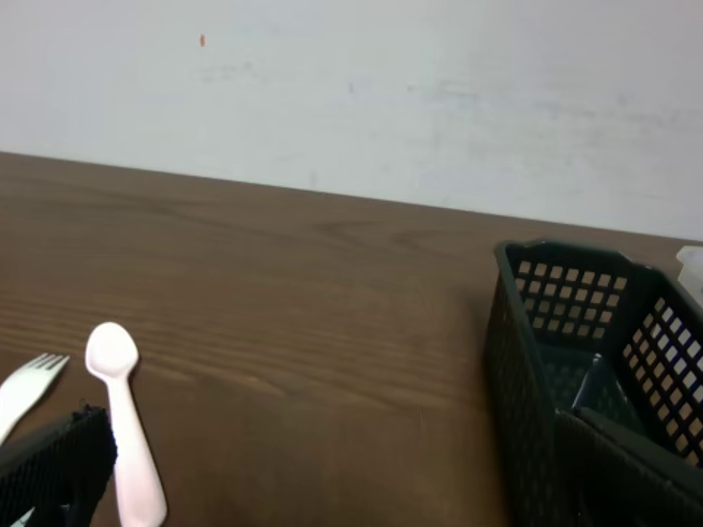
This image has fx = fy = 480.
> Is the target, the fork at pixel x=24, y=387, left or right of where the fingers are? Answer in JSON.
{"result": "left"}
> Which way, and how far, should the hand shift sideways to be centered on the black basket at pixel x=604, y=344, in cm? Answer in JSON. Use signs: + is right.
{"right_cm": 22.2}
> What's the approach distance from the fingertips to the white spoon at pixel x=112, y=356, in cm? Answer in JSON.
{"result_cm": 19.3}
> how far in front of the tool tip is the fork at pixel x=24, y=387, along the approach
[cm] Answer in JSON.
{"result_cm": 16.1}
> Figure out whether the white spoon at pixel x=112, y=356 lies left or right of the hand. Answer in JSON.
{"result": "left"}
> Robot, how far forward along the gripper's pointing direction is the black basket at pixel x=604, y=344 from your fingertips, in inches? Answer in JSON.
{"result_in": 9.5}
